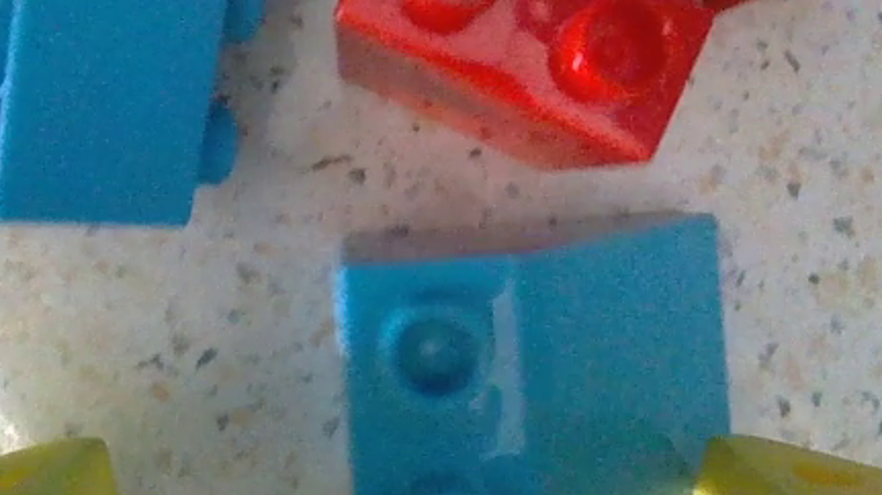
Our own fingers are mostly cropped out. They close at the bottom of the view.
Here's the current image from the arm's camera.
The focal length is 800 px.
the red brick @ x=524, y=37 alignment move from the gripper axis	Right 1.0cm; up 5.3cm
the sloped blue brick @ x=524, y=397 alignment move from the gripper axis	Right 1.0cm; up 2.4cm
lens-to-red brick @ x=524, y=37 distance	6.9cm
